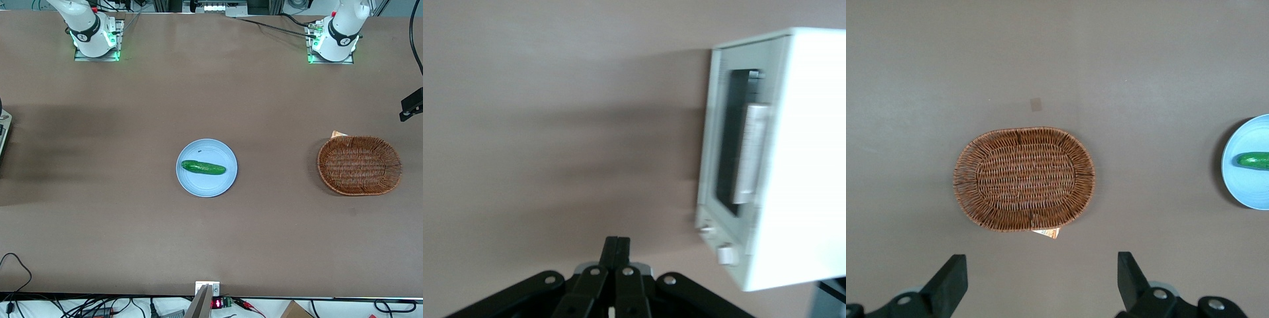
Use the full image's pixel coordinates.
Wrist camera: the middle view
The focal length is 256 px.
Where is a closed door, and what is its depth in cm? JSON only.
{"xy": [720, 132], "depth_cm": 43.6}
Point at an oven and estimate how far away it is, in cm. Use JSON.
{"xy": [799, 165], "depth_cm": 32.0}
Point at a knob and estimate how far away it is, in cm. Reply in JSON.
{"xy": [726, 254], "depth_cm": 41.0}
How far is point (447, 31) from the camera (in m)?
0.370
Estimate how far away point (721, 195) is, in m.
0.435
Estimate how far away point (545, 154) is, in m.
0.453
